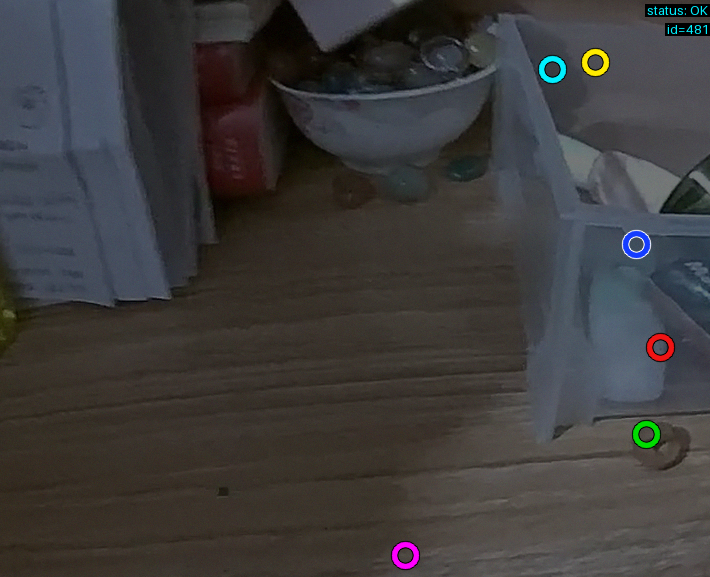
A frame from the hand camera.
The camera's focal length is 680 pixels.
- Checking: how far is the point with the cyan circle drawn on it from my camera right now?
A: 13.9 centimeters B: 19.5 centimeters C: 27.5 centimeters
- C
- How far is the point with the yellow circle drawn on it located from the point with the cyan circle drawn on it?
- 1.9 centimeters.
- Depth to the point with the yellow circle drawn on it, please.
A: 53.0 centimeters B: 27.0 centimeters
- B
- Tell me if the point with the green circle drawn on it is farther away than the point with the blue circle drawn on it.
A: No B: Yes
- B
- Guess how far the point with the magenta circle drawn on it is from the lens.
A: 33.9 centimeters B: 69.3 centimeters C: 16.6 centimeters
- C
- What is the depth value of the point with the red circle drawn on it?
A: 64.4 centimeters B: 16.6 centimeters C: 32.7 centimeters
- B
